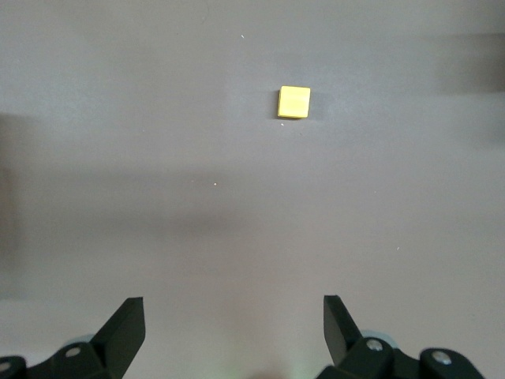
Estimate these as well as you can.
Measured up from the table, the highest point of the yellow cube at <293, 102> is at 1.9 inches.
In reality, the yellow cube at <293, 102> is 2.0 inches wide.
